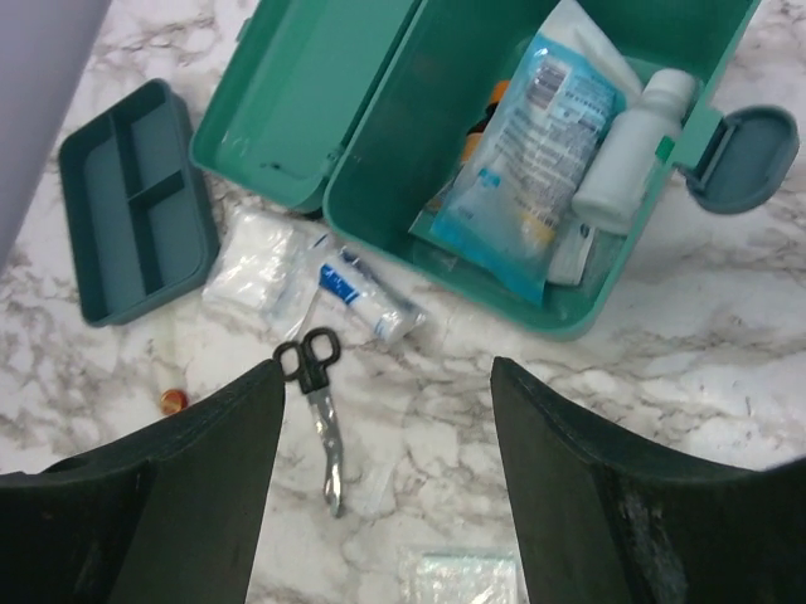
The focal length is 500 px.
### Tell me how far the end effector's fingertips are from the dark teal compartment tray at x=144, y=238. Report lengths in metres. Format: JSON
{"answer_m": 0.419}

